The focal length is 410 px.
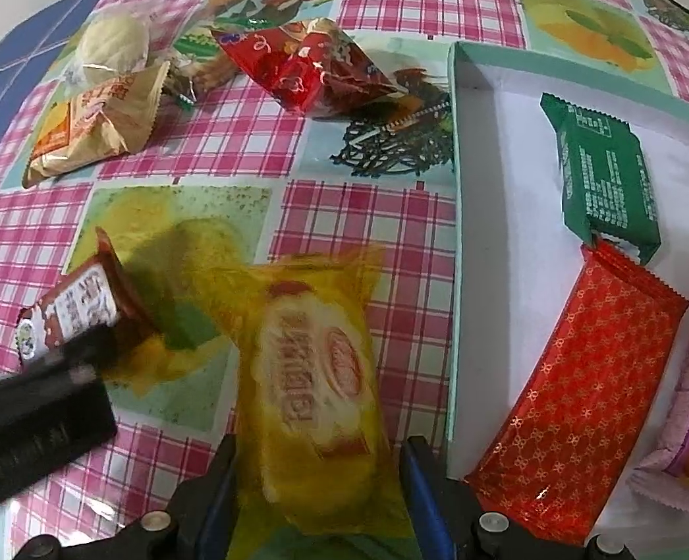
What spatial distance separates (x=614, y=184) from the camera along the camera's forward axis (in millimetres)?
139

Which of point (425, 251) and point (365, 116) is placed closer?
point (425, 251)

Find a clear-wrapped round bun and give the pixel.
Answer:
[112, 42]

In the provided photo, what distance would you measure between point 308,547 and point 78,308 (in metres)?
0.137

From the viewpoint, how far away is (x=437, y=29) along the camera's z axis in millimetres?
219

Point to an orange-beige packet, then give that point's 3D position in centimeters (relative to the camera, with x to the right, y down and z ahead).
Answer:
(96, 124), at (-13.3, -9.1, 18.1)

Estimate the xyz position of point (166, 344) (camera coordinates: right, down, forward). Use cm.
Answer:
(-7.7, 2.7, 16.3)

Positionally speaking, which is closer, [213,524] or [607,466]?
[213,524]

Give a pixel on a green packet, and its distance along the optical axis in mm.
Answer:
[604, 178], 141 mm

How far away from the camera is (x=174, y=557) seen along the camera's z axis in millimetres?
55

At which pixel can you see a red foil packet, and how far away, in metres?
[313, 64], 0.144 metres

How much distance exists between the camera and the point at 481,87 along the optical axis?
0.195 metres

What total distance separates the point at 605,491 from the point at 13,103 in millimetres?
525

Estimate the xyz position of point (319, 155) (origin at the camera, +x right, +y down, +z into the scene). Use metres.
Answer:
(-0.011, -0.061, 0.191)

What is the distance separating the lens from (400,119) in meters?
0.196

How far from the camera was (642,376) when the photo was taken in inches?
4.93

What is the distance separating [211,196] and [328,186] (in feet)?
0.189

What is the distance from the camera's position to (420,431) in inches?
5.53

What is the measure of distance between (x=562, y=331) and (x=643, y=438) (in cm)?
6.2

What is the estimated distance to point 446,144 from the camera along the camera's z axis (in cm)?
18.7

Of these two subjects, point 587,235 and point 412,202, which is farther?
point 412,202

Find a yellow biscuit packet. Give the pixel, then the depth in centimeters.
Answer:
(313,381), 9.9 centimeters
